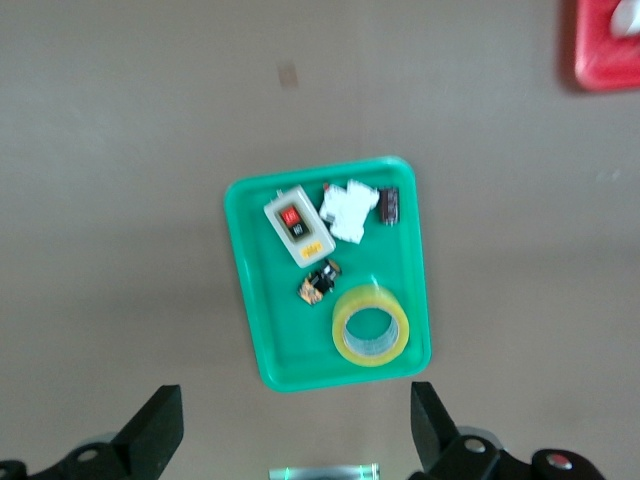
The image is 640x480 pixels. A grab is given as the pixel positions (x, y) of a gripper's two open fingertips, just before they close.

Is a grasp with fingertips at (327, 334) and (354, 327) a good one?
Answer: Yes

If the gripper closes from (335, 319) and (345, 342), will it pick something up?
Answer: No

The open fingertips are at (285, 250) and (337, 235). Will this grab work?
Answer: Yes

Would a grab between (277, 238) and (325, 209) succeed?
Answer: Yes

